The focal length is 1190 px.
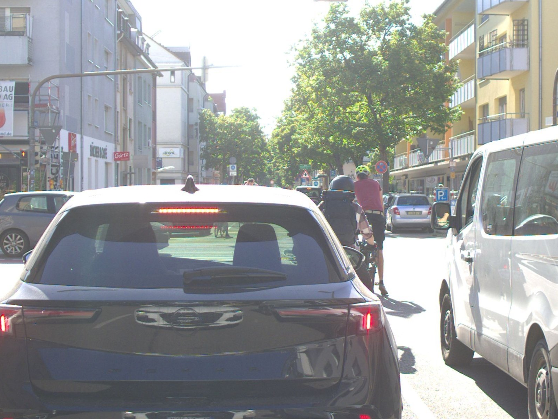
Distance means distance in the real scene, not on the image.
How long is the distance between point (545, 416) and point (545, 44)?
4133cm

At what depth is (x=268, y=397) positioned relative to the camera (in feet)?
14.8

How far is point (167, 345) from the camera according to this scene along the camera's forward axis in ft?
14.8

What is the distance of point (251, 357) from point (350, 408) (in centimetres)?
44

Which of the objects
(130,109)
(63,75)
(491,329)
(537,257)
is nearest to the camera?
(537,257)

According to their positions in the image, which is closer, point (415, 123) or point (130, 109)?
point (415, 123)

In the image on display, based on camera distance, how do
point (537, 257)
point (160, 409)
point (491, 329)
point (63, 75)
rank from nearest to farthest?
point (160, 409) → point (537, 257) → point (491, 329) → point (63, 75)

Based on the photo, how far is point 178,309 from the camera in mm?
4544

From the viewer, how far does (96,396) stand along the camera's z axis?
440 centimetres

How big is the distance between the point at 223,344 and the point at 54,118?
43.4m

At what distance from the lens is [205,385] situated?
4516mm

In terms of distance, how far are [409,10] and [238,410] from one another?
53096mm

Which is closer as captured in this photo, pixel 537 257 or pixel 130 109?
pixel 537 257

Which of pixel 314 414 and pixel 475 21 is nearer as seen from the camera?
pixel 314 414

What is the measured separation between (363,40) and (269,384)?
5343 cm

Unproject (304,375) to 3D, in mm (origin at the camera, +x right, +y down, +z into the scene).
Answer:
(99, 632, 4592)

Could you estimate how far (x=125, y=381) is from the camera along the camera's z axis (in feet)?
15.1

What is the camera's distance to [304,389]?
181 inches

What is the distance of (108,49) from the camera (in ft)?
188

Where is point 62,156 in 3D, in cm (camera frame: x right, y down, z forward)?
(-807, -197, 4446)

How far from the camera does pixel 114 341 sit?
4.50 meters

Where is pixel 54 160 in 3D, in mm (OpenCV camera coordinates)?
(-8368, -1813, 44523)

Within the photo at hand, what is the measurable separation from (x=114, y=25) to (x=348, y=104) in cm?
1214
